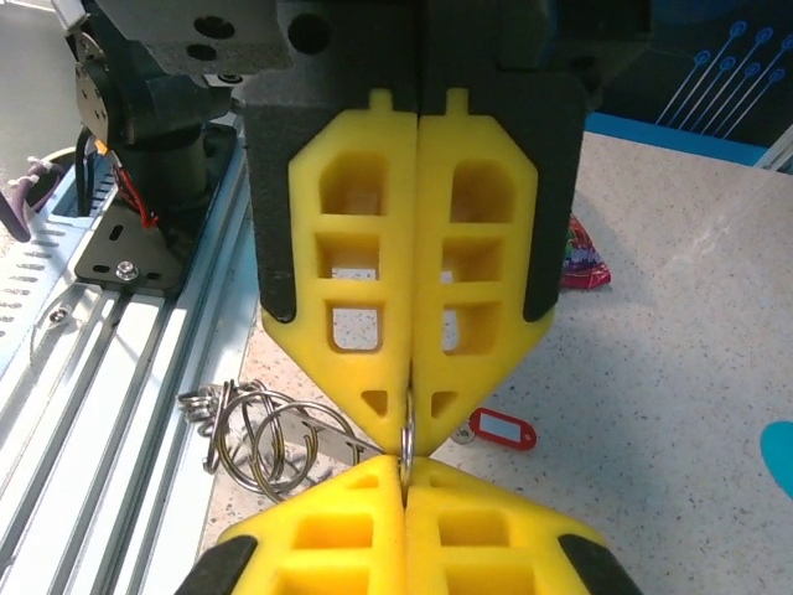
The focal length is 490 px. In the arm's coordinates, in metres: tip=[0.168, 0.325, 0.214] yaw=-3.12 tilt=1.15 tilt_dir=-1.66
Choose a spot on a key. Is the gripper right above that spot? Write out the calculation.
Key: pixel (501, 430)
Spot straight below the gripper: below the image
Gap right in the image ~ 0.115 m
Gap up in the image ~ 0.108 m
Image right, in the arm's axes = (cos(yaw), sin(yaw)) = (cos(-3.12), sin(-3.12)) = (-1.000, -0.022)
Image up, in the arm's axes = (-sin(yaw), cos(yaw)) = (0.022, -1.000)
Move = gap right * image right + gap up * image up = 0.115 * (-1.000, -0.022) + 0.108 * (0.022, -1.000) = (-0.113, -0.111) m
New position = tip + move = (0.168, 0.325) + (-0.113, -0.111) = (0.055, 0.214) m
Length of the move = sqrt((-0.113)**2 + (-0.111)**2) = 0.158 m
Lined up (within 0.02 m)? 0.158 >= 0.02, so no
